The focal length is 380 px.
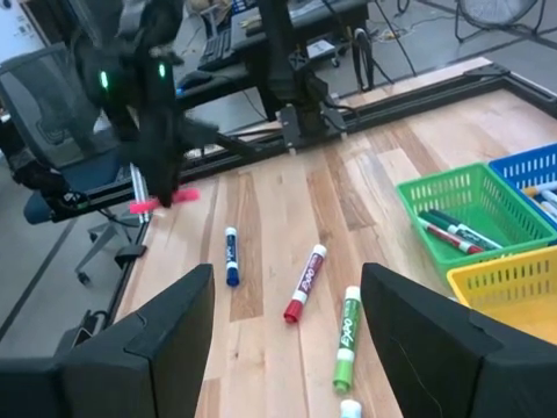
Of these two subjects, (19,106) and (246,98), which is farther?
(19,106)

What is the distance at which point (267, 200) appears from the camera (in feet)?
2.20

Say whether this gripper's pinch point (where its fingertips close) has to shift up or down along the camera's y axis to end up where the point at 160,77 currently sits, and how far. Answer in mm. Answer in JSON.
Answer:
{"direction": "up", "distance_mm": 194}

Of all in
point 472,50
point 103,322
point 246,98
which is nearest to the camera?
point 103,322

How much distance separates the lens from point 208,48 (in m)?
1.36

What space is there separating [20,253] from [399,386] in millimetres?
3094

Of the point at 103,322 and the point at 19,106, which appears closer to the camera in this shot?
the point at 103,322

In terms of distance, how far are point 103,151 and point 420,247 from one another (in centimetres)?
204.5

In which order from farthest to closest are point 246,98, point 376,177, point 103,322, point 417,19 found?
point 417,19, point 246,98, point 376,177, point 103,322

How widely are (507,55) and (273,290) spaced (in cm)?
311.8

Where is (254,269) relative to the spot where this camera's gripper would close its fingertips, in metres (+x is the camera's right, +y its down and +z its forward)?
(-0.037, 0.068, 0.428)

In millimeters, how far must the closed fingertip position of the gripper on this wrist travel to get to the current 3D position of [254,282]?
417

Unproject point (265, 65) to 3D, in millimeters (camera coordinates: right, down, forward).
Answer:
(-43, -438, 1153)

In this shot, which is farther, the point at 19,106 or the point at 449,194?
the point at 19,106

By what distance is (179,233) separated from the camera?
0.67 m

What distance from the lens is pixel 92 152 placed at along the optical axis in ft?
6.97

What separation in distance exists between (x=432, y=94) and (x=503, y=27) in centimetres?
306.4

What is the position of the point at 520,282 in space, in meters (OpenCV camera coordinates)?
(0.233, 0.071, 0.379)

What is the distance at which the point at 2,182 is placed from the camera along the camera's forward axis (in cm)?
387.3

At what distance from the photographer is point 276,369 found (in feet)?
1.33

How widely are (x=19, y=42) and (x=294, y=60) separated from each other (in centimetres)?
409.0

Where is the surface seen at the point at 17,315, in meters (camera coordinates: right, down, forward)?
(-1.453, 0.593, 1.984)

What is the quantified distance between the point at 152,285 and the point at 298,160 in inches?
14.16

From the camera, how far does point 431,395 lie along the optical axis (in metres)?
0.07

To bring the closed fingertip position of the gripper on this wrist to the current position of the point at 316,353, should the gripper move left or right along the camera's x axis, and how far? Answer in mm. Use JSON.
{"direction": "right", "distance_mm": 37}

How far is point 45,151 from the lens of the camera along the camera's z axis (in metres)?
2.07

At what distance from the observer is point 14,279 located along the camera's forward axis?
228.8 cm
